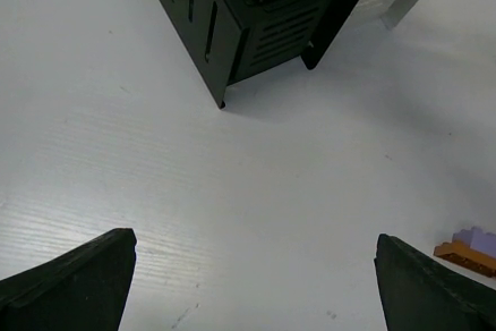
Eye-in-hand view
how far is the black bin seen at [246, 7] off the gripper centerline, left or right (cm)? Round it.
Probably 1 centimeter to the left.
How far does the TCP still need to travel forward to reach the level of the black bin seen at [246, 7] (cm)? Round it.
19 centimeters in the pointing direction.
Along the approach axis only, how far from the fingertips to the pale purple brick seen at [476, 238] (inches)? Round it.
About 6 inches.
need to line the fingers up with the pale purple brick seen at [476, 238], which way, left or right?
Going by the photo, right.
